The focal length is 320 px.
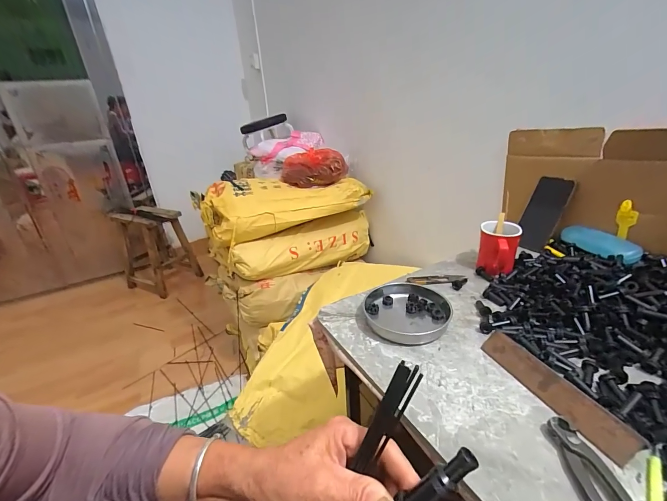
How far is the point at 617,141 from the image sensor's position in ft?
2.074

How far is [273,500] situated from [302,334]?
34.88 inches

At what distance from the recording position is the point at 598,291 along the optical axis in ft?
1.706

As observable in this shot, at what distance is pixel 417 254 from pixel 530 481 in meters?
1.241

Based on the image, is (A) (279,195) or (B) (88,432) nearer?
(B) (88,432)

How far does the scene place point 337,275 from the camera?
1.237 m

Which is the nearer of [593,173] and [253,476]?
[253,476]

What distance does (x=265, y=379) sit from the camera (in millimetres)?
1000

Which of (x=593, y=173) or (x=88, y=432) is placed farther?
(x=593, y=173)

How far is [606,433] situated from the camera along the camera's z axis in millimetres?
334

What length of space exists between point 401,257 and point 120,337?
70.69 inches

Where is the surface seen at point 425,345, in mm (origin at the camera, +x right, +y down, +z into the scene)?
(140, 143, 484)

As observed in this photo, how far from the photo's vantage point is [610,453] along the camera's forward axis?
1.067 feet

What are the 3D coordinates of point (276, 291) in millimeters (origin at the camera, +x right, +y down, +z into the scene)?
(-222, 161, 1250)

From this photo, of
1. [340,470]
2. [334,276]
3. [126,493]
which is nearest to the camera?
[340,470]

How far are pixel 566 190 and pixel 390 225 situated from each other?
817 mm

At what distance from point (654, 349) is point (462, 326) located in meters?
0.241

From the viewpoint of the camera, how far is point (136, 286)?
250.6 cm

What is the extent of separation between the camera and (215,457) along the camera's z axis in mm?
268

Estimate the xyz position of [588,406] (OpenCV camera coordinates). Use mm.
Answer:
(283, 174, 355)

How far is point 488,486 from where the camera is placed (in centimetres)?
30.9

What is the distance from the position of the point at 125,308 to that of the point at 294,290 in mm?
1654

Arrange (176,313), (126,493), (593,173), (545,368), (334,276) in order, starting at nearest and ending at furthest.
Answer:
1. (126,493)
2. (545,368)
3. (593,173)
4. (334,276)
5. (176,313)
